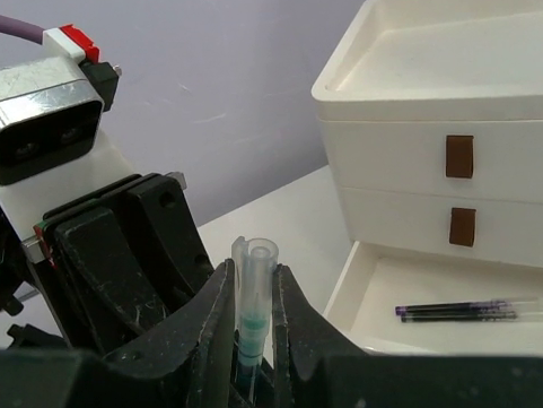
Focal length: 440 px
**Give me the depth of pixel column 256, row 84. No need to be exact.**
72 cm.

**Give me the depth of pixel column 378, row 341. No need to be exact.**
39 cm.

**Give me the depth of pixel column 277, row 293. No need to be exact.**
12 cm.

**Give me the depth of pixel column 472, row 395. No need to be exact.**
3 cm.

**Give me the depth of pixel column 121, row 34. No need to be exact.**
62 cm.

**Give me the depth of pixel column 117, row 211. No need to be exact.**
19 cm.

